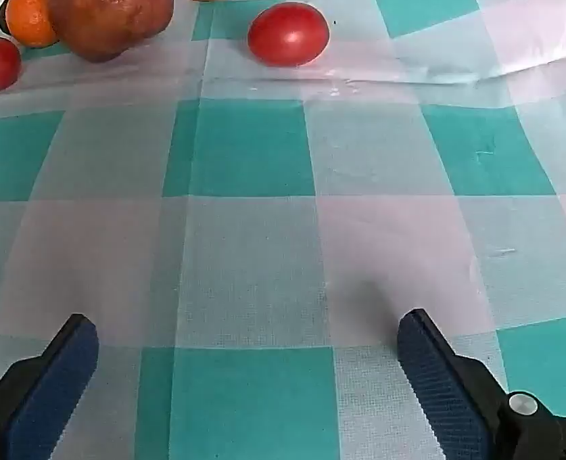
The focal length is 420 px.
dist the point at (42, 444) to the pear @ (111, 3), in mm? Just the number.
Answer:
171
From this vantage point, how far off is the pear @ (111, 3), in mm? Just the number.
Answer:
153
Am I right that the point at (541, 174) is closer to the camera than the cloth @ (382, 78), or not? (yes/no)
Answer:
yes
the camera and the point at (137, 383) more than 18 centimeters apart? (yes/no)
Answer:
no
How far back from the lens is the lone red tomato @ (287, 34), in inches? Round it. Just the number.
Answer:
7
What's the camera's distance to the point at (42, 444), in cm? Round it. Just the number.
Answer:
7
